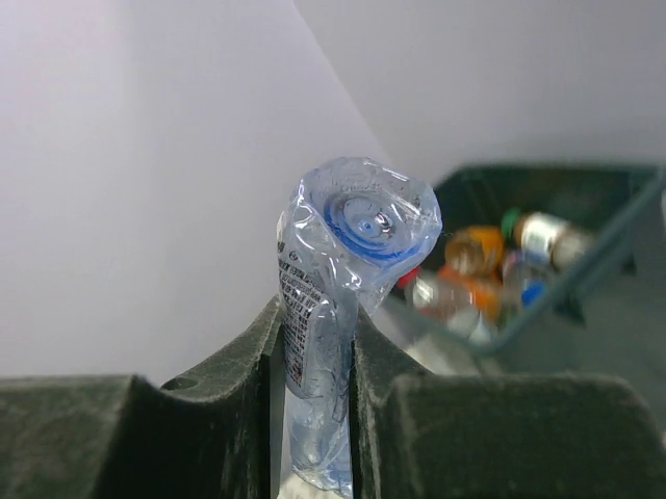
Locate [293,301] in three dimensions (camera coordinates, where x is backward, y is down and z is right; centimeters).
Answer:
(-12.5, 1.5, -1.3)

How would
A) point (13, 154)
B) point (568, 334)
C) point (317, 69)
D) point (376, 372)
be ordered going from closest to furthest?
point (376, 372)
point (568, 334)
point (13, 154)
point (317, 69)

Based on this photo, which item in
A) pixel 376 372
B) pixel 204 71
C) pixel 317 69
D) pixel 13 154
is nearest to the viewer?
pixel 376 372

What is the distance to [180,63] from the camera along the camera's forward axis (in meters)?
0.662

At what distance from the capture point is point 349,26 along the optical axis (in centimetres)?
70.6

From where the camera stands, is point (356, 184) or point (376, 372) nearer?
point (376, 372)

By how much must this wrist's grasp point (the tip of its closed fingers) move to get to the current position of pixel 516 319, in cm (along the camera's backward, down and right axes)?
(-18.3, 3.5, 15.3)

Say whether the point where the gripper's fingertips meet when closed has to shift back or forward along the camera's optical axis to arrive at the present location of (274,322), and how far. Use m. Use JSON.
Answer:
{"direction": "back", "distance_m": 0.033}

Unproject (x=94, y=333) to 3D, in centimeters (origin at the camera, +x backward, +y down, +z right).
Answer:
(-63.5, 12.7, -38.1)

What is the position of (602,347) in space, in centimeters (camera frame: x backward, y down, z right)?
(-38.7, 9.2, 25.5)

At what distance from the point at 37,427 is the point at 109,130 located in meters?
0.700

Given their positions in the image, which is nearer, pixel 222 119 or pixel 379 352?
pixel 379 352

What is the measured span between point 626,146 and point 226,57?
2.030 feet

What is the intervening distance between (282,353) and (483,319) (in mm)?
357

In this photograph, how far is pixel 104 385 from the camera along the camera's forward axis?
37mm

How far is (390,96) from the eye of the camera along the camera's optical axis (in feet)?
2.457

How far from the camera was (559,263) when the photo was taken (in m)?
0.487

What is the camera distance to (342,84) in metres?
0.805

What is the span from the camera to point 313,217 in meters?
0.130

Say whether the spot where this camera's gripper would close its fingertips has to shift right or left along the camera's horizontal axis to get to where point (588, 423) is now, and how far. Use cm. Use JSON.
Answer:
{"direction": "right", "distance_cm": 2.5}

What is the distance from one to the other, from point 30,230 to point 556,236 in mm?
716

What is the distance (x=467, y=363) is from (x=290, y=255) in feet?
1.122

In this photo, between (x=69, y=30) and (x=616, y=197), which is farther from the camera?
(x=69, y=30)

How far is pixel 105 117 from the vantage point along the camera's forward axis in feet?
2.025

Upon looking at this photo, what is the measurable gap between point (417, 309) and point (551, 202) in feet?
0.871

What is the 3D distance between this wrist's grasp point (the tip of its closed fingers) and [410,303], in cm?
31.2

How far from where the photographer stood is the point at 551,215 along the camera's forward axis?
1.850 feet
